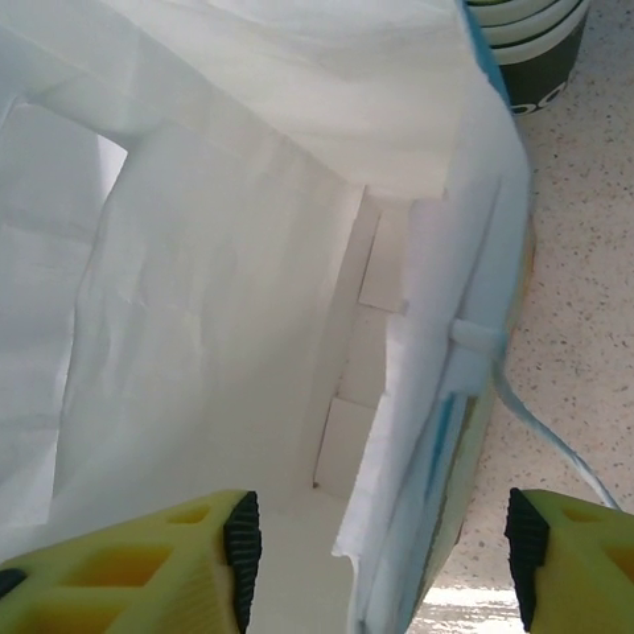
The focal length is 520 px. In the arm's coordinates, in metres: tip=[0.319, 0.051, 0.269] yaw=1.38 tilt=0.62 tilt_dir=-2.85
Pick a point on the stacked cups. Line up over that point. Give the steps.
Stacked cups: pixel (538, 40)
Spot straight below the gripper: (407, 492)
Offset right in the picture ≈ 0.029 m
Offset up in the picture ≈ 0.178 m
Picture right, in the arm's axes = (cos(yaw), sin(yaw)) = (cos(1.38), sin(1.38)) = (0.190, 0.982)
Picture up, in the arm's axes = (-sin(yaw), cos(yaw)) = (-0.982, 0.190)
Move = offset right × picture right + offset up × picture up = 0.029 × (0.190, 0.982) + 0.178 × (-0.982, 0.190) = (-0.169, 0.062) m
Target = tip + move = (0.319, 0.051) + (-0.169, 0.062) = (0.150, 0.113) m
Length of the move = √((-0.169)² + 0.062²) = 0.180 m
Already lined up (within 0.02 m)? 0.180 ≥ 0.02, so no
